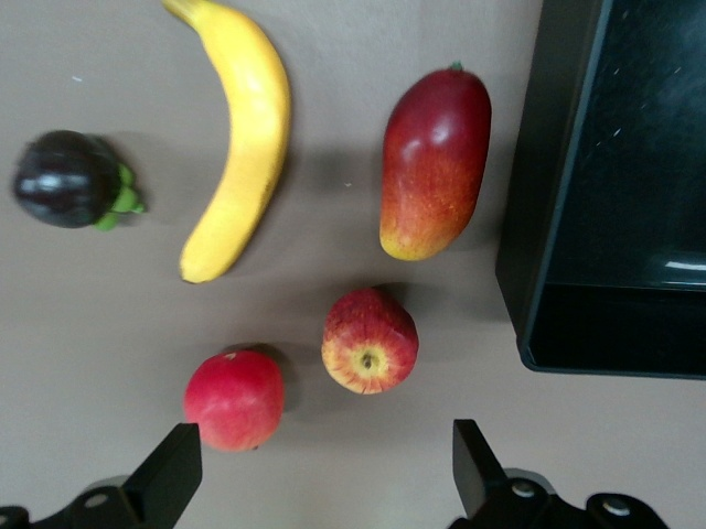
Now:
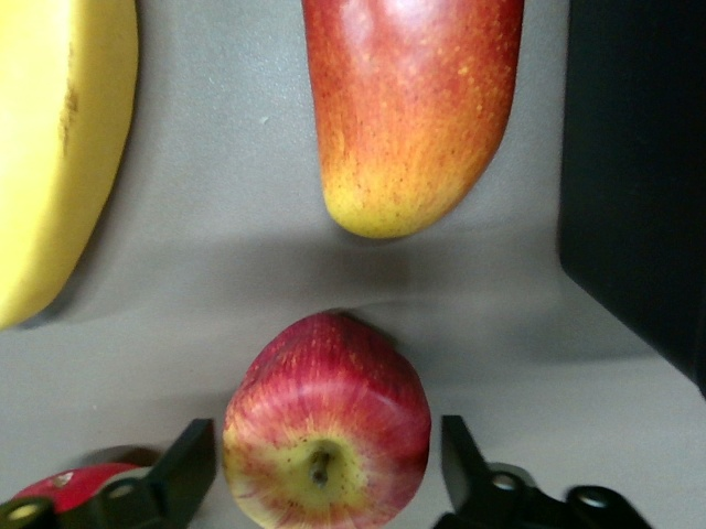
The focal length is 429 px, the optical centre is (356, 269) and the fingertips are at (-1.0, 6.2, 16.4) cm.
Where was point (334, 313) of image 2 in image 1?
[374, 287]
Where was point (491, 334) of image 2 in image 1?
[453, 304]
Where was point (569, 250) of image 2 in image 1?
[498, 270]
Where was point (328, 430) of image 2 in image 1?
[375, 345]
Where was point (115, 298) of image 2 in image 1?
[257, 266]
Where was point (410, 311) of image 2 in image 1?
[413, 288]
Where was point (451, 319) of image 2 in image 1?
[433, 294]
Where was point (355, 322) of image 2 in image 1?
[386, 292]
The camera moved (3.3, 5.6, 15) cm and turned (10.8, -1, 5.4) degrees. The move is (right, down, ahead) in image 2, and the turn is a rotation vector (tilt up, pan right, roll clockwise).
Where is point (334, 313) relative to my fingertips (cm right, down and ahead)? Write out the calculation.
Match in image 1: (374, 287)
Lens distortion: small
Corrected for the turn = (374, 287) rotated by (-10.8, 1, -5.4) degrees = (388, 367)
Shift in x = 388 − 334 = 54 px
Pixels from centre = 388 − 356 = 32 px
Depth = (focal length × move right − pixels from centre × move ahead) / shift = (429 × 3.3 − 32 × 15) / 54 = (1415.7 − 480) / 54 = 935.7 / 54 = 17.3 cm
Right of the camera = (x − centre x) × depth / focal length = (334 − 356) × 17.3 / 429 = -0.9 cm
Down from the camera = (y − centre y) × depth / focal length = (313 − 269) × 17.3 / 429 = 1.8 cm
From the fingertips = (right, down, depth) − fingertips = (-0.9, 1.8, 17.3) − (-1.0, 6.2, 16.4) = (0.1, -4.4, 0.9) cm
Would closing now pinch that exact spot? no
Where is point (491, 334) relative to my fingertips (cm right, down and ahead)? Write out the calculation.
Match in image 1: (453, 304)
Lens distortion: small
Corrected for the turn = (453, 304) rotated by (-10.8, 1, -5.4) degrees = (471, 378)
Shift in y = 378 − 334 = 44 px
Pixels from centre = 378 − 269 = 109 px
Depth = (focal length × move down − pixels from centre × move ahead) / shift = (429 × 5.6 − 109 × 15) / 44 = (2402.4 − 1635) / 44 = 767.4 / 44 = 17.4 cm
Right of the camera = (x − centre x) × depth / focal length = (491 − 356) × 17.4 / 429 = 5.5 cm
Down from the camera = (y − centre y) × depth / focal length = (334 − 269) × 17.4 / 429 = 2.6 cm
From the fingertips = (right, down, depth) − fingertips = (5.5, 2.6, 17.4) − (-1.0, 6.2, 16.4) = (6.5, -3.6, 1.0) cm
Would closing now pinch that exact spot? no
